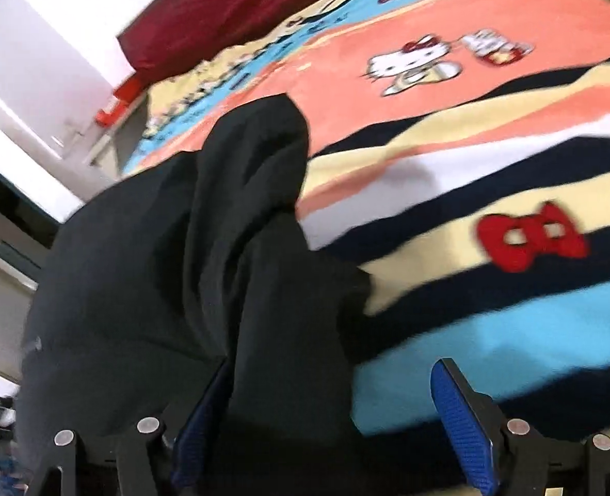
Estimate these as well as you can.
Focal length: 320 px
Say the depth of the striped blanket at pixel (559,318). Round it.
Roughly 0.12 m.

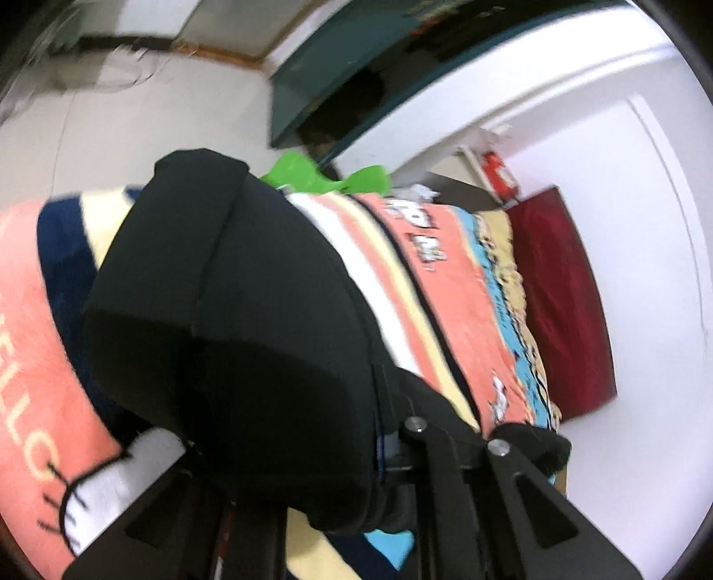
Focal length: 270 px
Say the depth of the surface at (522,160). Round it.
Roughly 1.28 m.

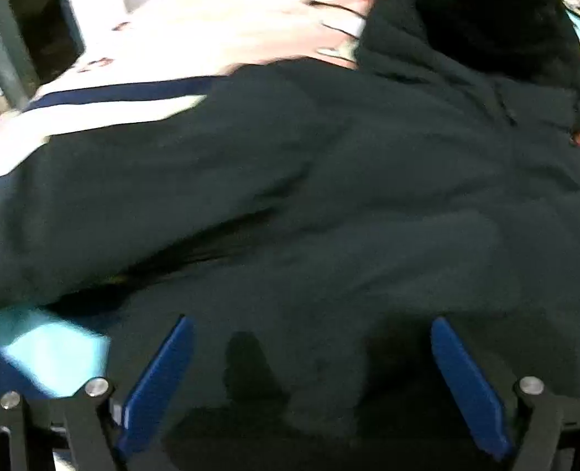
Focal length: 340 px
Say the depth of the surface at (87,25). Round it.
Roughly 0.90 m.

